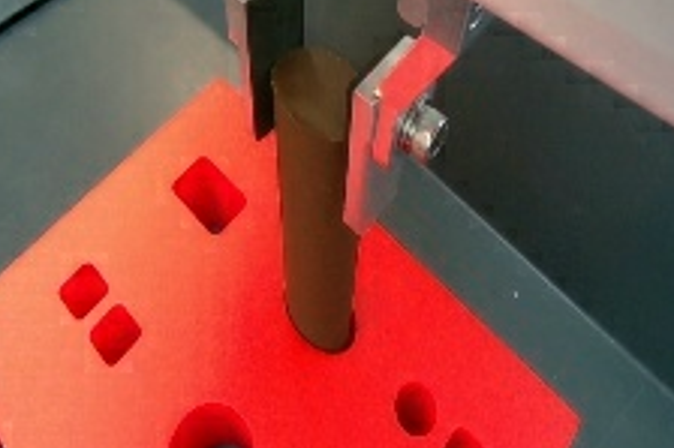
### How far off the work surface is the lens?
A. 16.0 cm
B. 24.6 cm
B. 24.6 cm

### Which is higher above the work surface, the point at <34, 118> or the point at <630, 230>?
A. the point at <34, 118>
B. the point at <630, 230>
B. the point at <630, 230>

